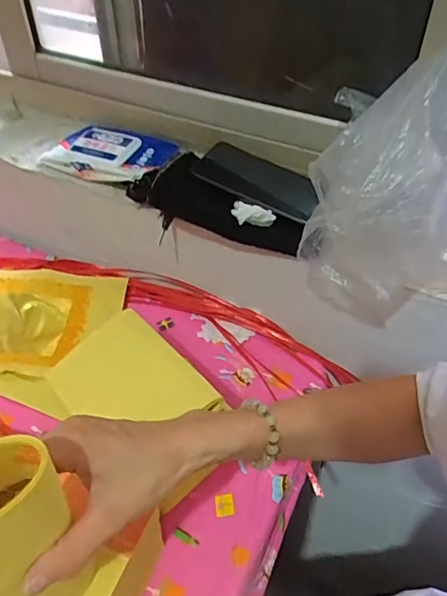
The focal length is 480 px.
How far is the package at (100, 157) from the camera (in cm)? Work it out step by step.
Edge pixels: (38, 162), (179, 147)
Physical size ~ 18.5 cm
Size in the image = sqrt((179 - 38)**2 + (162 - 147)**2) = 142 px
Depth = focal length * physical size / size in the image = 480 * 18.5 / 142 = 62.5 cm
